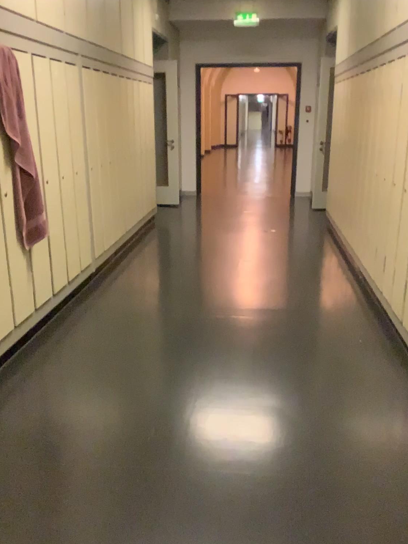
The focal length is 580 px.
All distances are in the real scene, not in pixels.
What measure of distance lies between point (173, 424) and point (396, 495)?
1046 mm

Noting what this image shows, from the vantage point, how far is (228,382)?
3.15 m

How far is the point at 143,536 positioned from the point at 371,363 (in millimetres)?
1899

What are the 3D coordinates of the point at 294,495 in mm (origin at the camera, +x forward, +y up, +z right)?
(2197, -866, 352)

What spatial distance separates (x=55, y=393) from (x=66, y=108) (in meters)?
2.28

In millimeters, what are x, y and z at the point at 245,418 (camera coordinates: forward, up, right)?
(2775, -714, 201)

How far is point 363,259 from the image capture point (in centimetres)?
484

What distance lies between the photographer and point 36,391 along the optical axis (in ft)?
10.0

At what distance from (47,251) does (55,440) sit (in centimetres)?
169

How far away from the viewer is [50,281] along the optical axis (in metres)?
4.05

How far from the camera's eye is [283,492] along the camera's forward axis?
7.26 feet

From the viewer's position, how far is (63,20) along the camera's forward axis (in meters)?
4.16

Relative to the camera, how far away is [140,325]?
400cm

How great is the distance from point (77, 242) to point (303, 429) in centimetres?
263

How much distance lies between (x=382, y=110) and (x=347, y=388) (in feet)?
7.18

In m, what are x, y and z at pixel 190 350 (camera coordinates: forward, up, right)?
(3.59, -0.49, -0.09)

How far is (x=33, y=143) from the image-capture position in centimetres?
367

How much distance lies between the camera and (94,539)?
1965mm
